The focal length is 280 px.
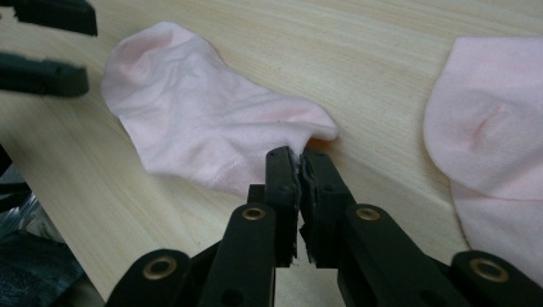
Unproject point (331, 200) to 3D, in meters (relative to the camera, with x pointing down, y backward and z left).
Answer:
(0.012, -0.073, -0.016)

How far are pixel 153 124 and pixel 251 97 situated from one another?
6.1 centimetres

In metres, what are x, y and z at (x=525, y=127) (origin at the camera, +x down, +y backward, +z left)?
(-0.009, -0.095, -0.088)

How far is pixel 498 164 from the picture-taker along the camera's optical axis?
9.7 centimetres

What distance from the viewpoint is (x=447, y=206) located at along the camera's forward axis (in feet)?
0.36

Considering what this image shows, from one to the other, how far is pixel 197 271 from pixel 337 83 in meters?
0.12

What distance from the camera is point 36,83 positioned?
5.58 inches

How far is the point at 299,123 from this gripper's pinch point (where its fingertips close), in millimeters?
19

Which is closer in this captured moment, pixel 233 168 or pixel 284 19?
pixel 233 168

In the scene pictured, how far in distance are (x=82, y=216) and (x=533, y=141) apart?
0.23 m

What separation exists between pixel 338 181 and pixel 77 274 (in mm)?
288

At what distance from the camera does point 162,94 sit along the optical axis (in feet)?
0.56

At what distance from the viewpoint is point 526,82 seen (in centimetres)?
10.9

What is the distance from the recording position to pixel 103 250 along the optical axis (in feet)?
0.54

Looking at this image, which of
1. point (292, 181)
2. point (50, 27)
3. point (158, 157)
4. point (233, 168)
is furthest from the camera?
point (50, 27)

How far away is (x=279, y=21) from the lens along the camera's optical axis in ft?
0.57

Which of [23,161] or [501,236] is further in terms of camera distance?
[23,161]

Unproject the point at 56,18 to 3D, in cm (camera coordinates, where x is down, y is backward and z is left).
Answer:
(-8.0, -16.5, 12.7)

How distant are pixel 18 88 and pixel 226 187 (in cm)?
12.3

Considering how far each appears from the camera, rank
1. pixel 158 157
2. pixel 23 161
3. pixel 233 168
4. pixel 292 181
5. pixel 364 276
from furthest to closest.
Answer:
pixel 23 161 → pixel 158 157 → pixel 233 168 → pixel 292 181 → pixel 364 276

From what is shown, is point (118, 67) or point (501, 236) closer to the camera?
point (501, 236)

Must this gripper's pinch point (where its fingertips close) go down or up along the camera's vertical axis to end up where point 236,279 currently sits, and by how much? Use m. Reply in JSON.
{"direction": "down", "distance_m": 0.016}

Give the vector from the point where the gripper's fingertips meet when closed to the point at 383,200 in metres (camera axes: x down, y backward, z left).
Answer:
(0.014, -0.007, -0.039)

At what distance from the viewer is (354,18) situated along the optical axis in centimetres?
15.5

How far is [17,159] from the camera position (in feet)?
0.74

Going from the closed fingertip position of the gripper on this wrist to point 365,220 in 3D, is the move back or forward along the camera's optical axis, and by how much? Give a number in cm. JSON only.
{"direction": "back", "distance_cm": 4.6}

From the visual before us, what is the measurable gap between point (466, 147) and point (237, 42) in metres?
0.14
